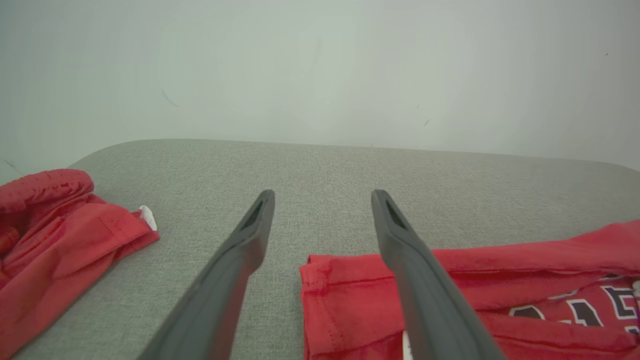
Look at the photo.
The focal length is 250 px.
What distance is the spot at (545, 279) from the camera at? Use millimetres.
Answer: Approximately 167mm.
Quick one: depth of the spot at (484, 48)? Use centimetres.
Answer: Approximately 46.8cm.
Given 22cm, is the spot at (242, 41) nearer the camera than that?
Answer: No.
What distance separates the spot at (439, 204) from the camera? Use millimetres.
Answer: Approximately 259mm.
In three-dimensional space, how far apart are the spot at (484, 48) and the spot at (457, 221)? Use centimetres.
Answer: Approximately 41.9cm.
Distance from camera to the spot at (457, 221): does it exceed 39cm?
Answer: No.
